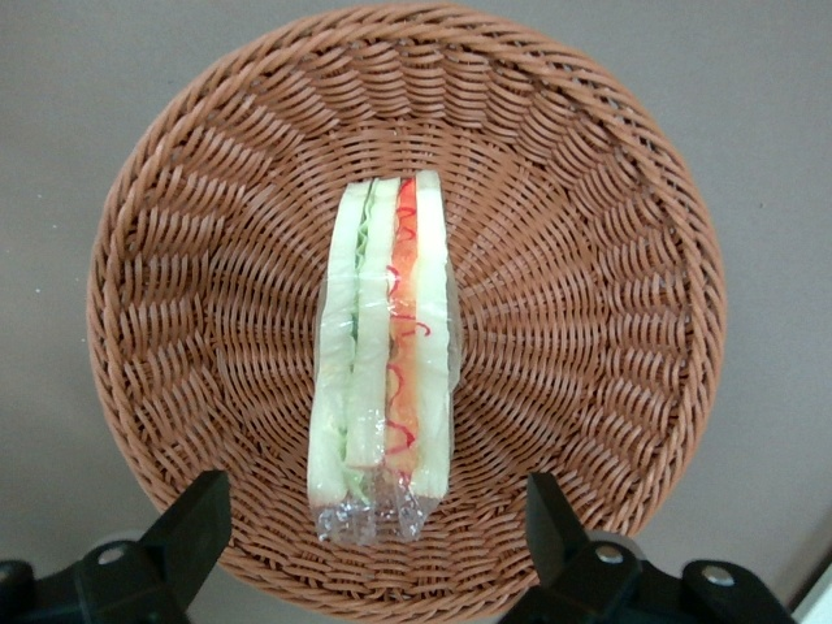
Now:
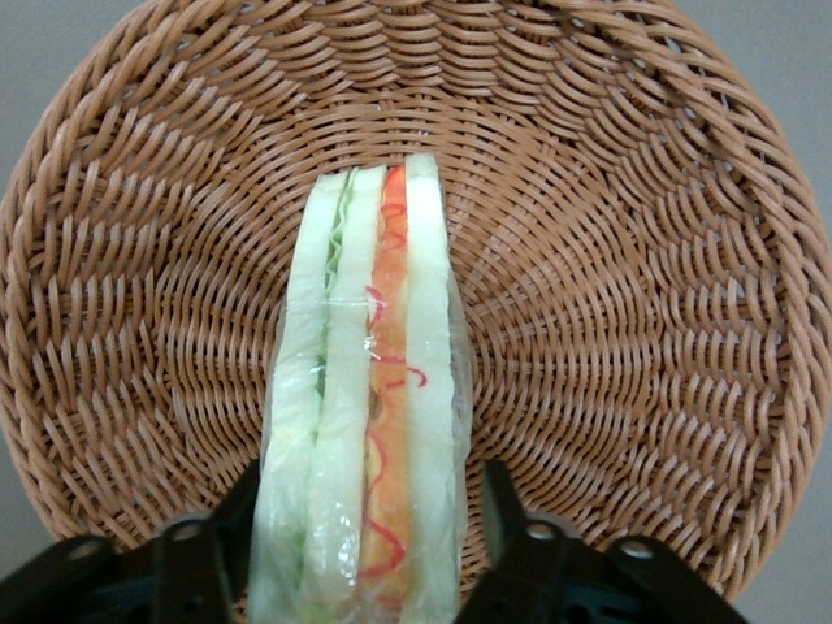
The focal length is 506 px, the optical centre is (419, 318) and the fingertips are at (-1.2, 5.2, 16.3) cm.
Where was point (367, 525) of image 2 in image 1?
[389, 423]
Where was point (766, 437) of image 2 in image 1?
[677, 392]
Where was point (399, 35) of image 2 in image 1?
[415, 82]
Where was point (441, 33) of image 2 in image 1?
[446, 82]
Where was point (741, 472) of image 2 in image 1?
[660, 420]
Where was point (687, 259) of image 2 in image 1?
[625, 258]
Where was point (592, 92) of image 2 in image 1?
[556, 131]
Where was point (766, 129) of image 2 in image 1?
[676, 166]
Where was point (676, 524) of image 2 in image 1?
[613, 463]
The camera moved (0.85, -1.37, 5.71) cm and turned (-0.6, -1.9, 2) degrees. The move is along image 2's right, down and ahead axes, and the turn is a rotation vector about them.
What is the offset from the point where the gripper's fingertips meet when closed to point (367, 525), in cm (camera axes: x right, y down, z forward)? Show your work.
In image 1: (389, 423)
Lens distortion: small
Corrected for the turn = (389, 423) rotated by (0.6, 1.9, -2) degrees = (409, 418)
Parallax in y = 418 − 525 = -107 px
Pixels from centre = 418 − 318 = 100 px
Depth = (focal length × move down − pixels from centre × move ahead) ÷ parallax = (506 × (-1.37) − 100 × 5.71) ÷ (-107) = (-693.22 − 571) ÷ (-107) = -1264.22 ÷ (-107) = 11.8 cm
Right of the camera = (x − centre x) × depth ÷ focal length = (367 − 419) × 11.8 ÷ 506 = -1.2 cm
Down from the camera = (y − centre y) × depth ÷ focal length = (525 − 318) × 11.8 ÷ 506 = 4.8 cm
From the fingertips = (right, down, depth) − fingertips = (-1.2, 4.8, 11.8) − (-1.2, 5.2, 16.3) = (0.0, -0.4, -4.5) cm
Would the fingertips close on that exact spot? maybe
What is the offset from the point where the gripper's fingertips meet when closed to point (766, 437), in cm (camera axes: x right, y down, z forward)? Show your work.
In image 1: (677, 392)
Lens distortion: small
Corrected for the turn = (677, 392) rotated by (0.6, 1.9, -2) degrees = (701, 378)
Parallax in x = 701 − 766 = -65 px
Pixels from centre = 701 − 419 = 282 px
Depth = (focal length × move right − pixels from centre × move ahead) ÷ parallax = (506 × 0.85 − 282 × 5.71) ÷ (-65) = (430.1 − 1610.22) ÷ (-65) = -1180.12 ÷ (-65) = 18.2 cm
Right of the camera = (x − centre x) × depth ÷ focal length = (766 − 419) × 18.2 ÷ 506 = 12.5 cm
Down from the camera = (y − centre y) × depth ÷ focal length = (437 − 318) × 18.2 ÷ 506 = 4.3 cm
From the fingertips = (right, down, depth) − fingertips = (12.5, 4.3, 18.2) − (-1.2, 5.2, 16.3) = (13.7, -0.9, 1.9) cm
Would the fingertips close on that exact spot? no
